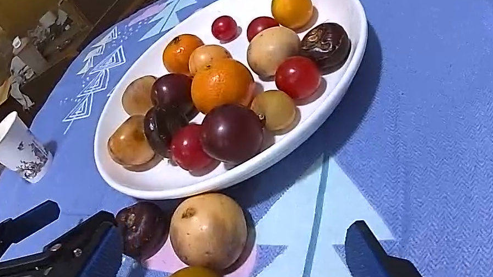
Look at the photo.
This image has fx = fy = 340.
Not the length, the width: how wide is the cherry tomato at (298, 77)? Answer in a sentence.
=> It's about 0.029 m across.
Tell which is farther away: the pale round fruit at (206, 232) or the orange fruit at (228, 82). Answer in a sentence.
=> That's the orange fruit.
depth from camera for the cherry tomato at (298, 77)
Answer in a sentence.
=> It's roughly 0.219 m from the lens.
